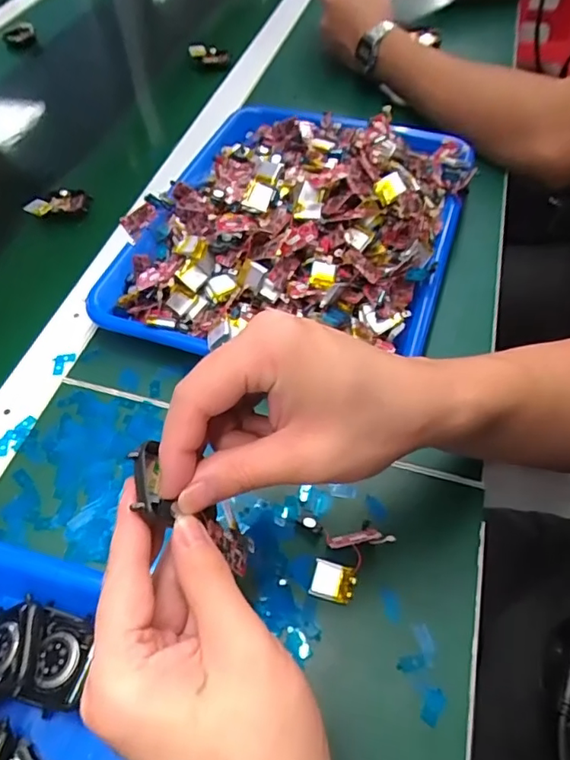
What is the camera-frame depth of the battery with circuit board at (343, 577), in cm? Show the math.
Opposite edges: (369, 524), (313, 596)
Real size across the line of sight ≈ 5.2 cm
Apparent size = √((369 − 313)² + (596 − 524)²) = 91 px
Focal length ≈ 540 px
Distance from the camera = focal length × real size / apparent size = 540 × 5.2 / 91 = 30.9 cm
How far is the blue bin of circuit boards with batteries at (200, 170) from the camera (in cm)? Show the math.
Opposite edges: (88, 292), (441, 290)
Real size across the line of sight ≈ 29.8 cm
Apparent size = √((441 − 88)² + (292 − 290)²) = 353 px
Distance from the camera = focal length × real size / apparent size = 540 × 29.8 / 353 = 45.6 cm
